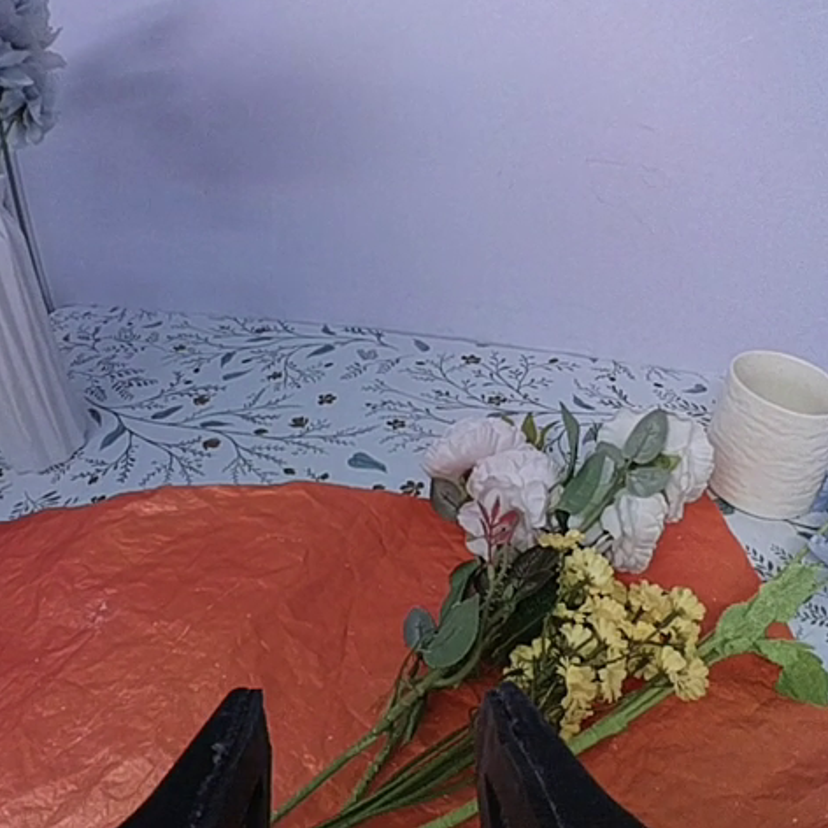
Q: If the frame were rotated by two half-turns, where would the cream mug at 779,413 sit relative to the vase at 32,407, left or right?
A: right
Q: Splitting the image down the middle and listing items per half, on which half's list, left or right, does the cream mug at 779,413 appear?
A: right
